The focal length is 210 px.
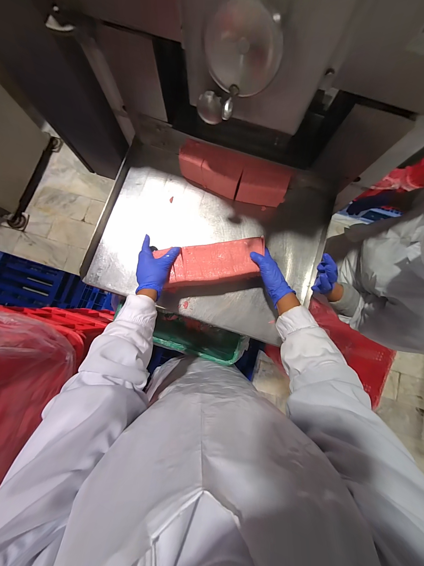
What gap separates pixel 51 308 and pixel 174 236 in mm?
603

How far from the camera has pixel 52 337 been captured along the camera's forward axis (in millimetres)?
484

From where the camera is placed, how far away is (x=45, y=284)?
127.5cm

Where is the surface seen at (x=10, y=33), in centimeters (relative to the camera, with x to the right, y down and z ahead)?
(-43.0, -53.3, 44.0)

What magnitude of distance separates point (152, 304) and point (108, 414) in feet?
0.704

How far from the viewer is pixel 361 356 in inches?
42.46

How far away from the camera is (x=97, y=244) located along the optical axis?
0.587 metres

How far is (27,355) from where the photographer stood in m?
0.389

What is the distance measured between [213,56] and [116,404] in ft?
1.458

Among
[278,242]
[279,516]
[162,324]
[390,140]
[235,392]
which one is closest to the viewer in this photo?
[279,516]

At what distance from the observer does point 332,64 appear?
0.320 metres

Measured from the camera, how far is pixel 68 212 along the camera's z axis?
4.963 feet

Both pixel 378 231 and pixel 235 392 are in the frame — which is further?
pixel 378 231

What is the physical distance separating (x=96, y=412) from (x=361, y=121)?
649 mm

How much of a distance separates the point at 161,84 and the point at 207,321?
0.560 metres

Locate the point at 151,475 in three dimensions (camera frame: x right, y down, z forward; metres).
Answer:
(-0.055, 0.174, 0.185)

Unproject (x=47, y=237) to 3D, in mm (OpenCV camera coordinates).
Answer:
(-1174, -322, 1471)

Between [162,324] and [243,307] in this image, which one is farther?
[162,324]

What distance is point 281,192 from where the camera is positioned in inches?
20.89

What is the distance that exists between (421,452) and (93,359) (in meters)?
2.063

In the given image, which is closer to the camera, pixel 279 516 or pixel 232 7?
pixel 279 516

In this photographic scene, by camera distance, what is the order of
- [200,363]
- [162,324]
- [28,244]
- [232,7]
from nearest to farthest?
1. [232,7]
2. [200,363]
3. [162,324]
4. [28,244]

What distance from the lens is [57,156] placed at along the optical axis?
5.062 feet
